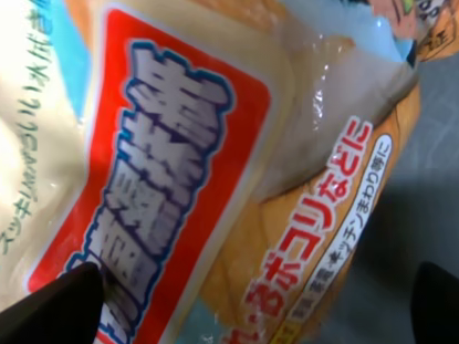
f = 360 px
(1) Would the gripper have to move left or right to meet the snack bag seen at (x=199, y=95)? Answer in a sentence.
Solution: The lateral correction needed for the snack bag seen at (x=199, y=95) is to the left.
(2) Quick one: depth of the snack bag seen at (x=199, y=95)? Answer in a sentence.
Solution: The z-distance from the camera to the snack bag seen at (x=199, y=95) is 0.076 m.
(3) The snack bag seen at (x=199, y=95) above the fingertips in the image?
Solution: Yes.
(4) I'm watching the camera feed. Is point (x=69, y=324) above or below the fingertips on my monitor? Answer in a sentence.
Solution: Point (x=69, y=324) appears below the fingertips in the image.
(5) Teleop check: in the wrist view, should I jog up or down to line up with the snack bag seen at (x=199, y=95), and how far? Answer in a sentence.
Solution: Aligning the fingers with the snack bag seen at (x=199, y=95), as seen in the wrist camera, takes a vertical move of 0.050 m up.
